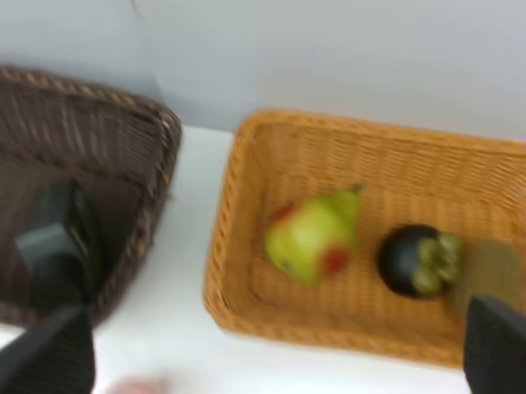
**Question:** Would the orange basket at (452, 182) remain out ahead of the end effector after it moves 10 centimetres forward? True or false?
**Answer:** True

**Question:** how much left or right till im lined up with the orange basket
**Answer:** 17.5 centimetres to the right

